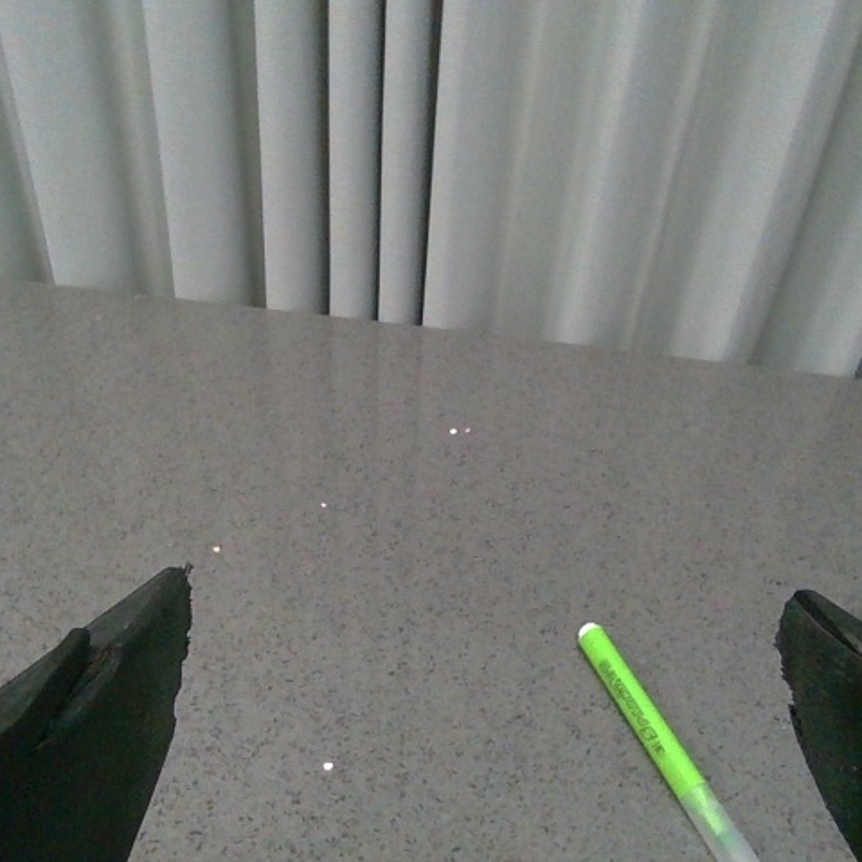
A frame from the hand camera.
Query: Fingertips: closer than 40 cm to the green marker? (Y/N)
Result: Y
